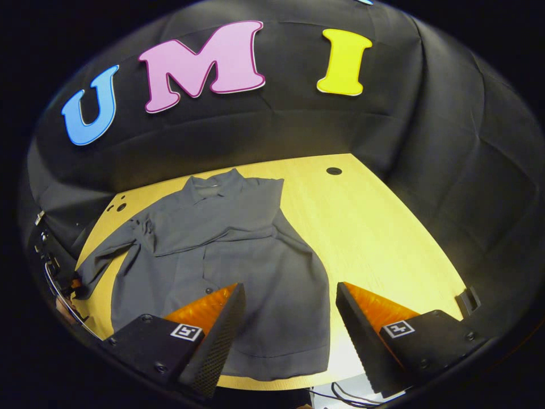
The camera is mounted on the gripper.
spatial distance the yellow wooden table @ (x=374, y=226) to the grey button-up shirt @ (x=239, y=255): 33.2 centimetres
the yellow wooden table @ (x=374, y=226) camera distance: 39.9 centimetres
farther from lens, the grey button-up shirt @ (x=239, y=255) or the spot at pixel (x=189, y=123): the spot at pixel (x=189, y=123)
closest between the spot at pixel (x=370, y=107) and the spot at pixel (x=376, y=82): the spot at pixel (x=376, y=82)
